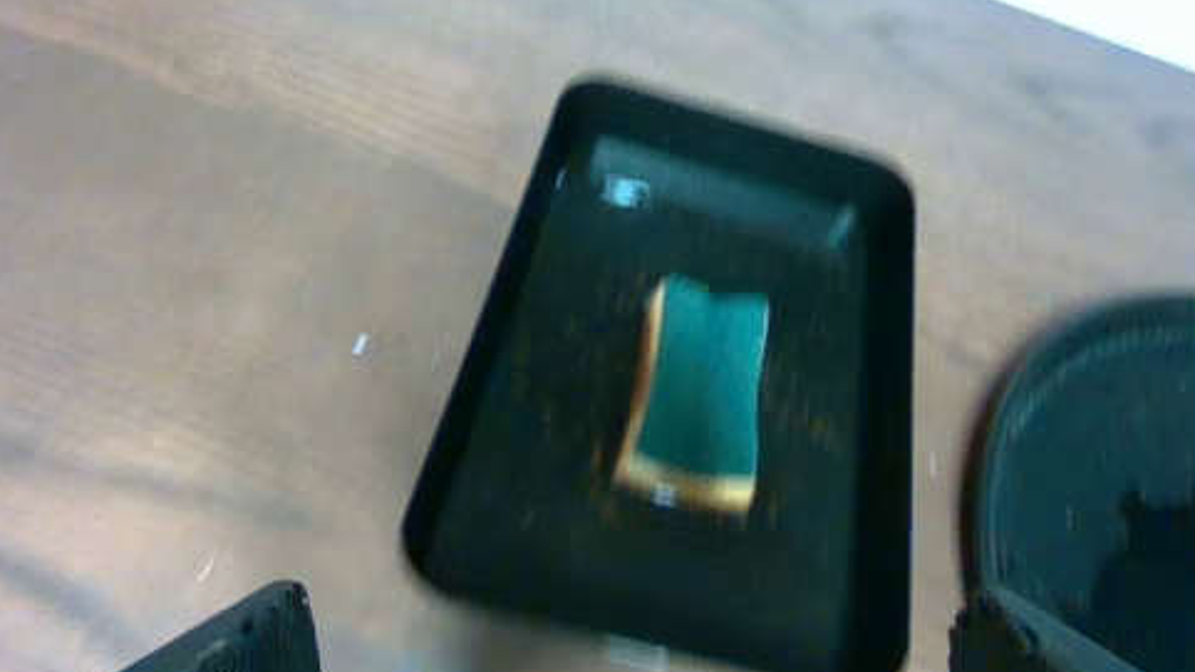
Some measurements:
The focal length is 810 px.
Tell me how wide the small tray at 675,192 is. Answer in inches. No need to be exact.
Something like 8 inches.

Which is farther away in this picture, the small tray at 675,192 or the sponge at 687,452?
The more distant is the small tray.

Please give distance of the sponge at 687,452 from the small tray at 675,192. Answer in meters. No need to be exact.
Around 0.16 meters.

